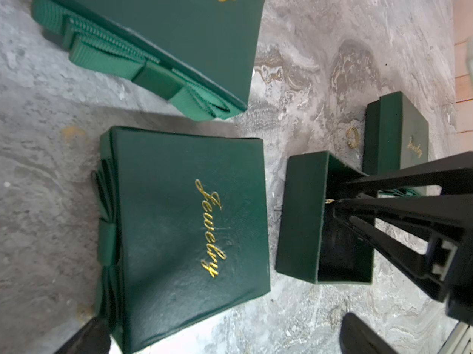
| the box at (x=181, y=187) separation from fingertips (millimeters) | 54 |
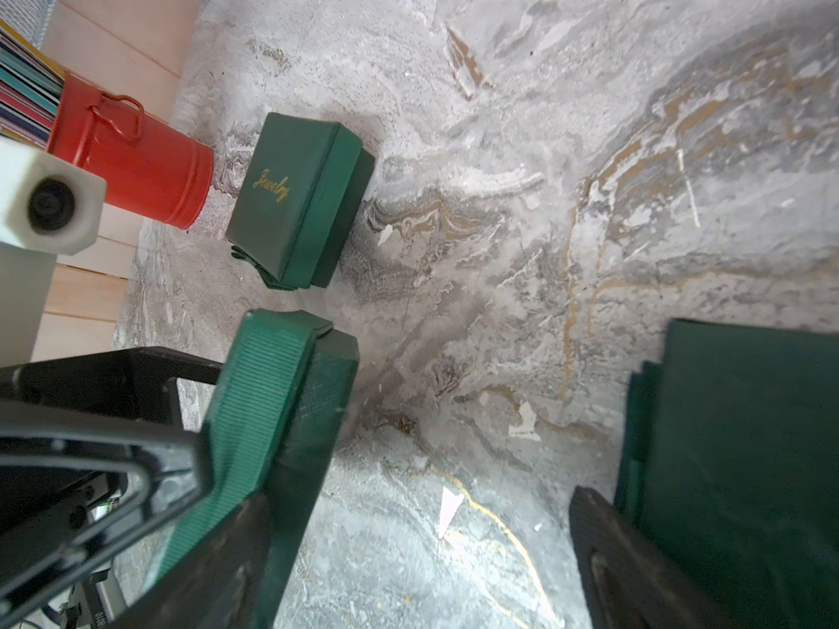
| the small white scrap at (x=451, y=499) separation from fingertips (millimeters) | 60 |
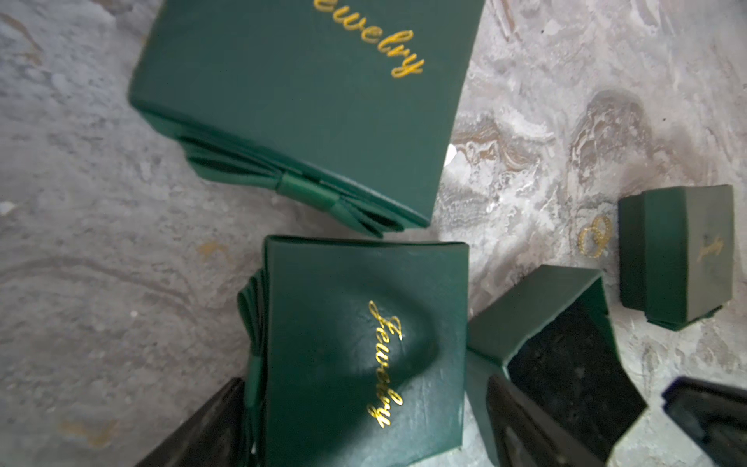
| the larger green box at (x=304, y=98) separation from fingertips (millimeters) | 90 |
